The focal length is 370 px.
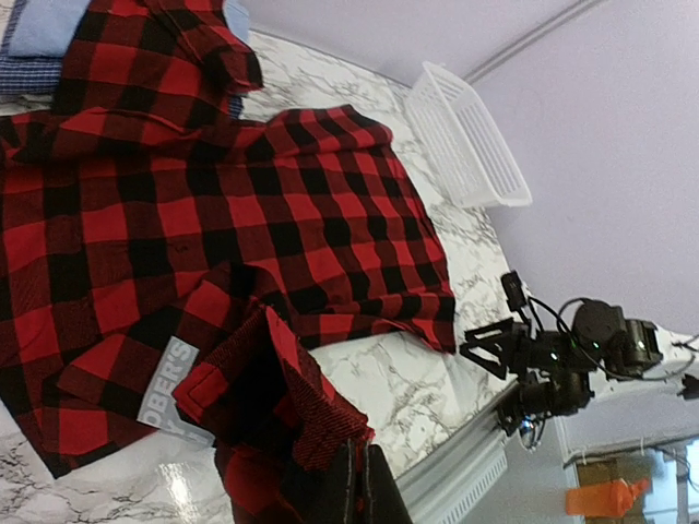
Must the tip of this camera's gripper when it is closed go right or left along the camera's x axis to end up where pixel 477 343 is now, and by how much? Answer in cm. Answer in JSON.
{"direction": "right", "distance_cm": 16.9}

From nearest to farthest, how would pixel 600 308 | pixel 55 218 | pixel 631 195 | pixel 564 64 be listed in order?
1. pixel 55 218
2. pixel 600 308
3. pixel 631 195
4. pixel 564 64

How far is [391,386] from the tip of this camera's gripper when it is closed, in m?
0.367

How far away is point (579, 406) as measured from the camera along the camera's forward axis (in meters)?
0.529

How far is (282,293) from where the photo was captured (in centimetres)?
38.7

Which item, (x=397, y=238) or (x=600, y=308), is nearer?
(x=600, y=308)

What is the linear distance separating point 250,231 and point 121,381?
204 millimetres

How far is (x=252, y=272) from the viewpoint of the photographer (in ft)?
1.150

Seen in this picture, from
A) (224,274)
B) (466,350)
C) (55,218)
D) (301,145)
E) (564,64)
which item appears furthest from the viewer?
(564,64)

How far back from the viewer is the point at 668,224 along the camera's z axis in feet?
1.933

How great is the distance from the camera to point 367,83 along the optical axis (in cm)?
69.2

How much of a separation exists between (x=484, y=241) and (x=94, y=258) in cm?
72.1

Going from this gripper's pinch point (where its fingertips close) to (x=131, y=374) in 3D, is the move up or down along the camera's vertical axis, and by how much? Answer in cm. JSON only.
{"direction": "down", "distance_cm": 2.9}

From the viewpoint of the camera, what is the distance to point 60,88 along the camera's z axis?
23.1 cm

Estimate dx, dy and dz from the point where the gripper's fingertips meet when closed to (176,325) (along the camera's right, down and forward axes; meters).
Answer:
(-0.149, -0.007, 0.183)

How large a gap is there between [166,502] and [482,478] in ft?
1.531

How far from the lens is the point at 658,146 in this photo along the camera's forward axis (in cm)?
58.4

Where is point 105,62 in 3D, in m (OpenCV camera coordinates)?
(-0.232, -0.191, 0.249)

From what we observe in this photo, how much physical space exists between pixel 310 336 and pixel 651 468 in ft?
3.073

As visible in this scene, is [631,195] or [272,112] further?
[631,195]

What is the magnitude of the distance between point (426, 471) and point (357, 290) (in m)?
0.257

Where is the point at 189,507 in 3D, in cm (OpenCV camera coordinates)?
(-14.1, 20.0, 24.4)

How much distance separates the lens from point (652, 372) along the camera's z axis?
1.244 feet

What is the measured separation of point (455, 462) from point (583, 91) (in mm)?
831

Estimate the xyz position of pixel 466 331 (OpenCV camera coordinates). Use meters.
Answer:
(0.174, 0.098, 0.559)

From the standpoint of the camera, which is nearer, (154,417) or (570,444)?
(154,417)

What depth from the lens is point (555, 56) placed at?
2.346 feet
